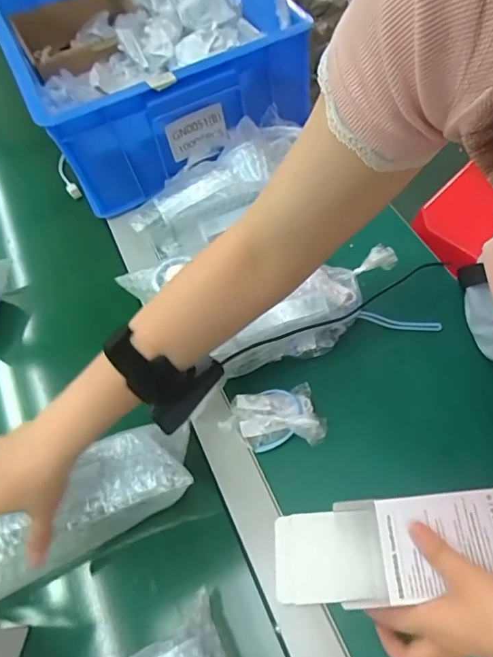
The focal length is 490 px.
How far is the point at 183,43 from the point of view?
0.652m

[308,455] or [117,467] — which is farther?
[308,455]

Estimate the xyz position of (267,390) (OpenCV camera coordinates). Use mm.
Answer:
(23, 63, 506)

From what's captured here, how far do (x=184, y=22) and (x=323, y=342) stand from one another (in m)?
0.521

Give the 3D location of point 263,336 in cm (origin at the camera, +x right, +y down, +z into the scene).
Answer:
(1.9, 0.7, 49.6)

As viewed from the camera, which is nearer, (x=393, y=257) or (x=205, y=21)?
(x=393, y=257)

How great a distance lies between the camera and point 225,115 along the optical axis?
2.031 ft

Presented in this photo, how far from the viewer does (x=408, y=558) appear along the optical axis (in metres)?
0.364

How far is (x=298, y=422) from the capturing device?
474 mm

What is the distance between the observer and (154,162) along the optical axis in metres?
0.623

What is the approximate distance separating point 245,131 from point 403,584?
1.800 feet

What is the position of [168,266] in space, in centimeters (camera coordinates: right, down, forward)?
(-8.2, -6.7, 53.1)

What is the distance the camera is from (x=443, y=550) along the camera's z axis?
34.7 centimetres

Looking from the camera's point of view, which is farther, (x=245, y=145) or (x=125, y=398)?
(x=245, y=145)

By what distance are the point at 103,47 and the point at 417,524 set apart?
29.91 inches

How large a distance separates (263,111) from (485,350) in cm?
41.4

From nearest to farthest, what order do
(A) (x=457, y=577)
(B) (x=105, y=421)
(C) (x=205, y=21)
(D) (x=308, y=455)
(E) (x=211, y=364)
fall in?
(A) (x=457, y=577) < (B) (x=105, y=421) < (E) (x=211, y=364) < (D) (x=308, y=455) < (C) (x=205, y=21)

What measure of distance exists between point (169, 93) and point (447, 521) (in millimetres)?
509

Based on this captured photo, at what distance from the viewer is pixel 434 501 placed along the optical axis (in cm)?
37.8

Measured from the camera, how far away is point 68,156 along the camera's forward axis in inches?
22.17

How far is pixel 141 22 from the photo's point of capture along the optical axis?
71.7cm

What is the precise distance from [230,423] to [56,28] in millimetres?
769

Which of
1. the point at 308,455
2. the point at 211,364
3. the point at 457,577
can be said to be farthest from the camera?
the point at 308,455
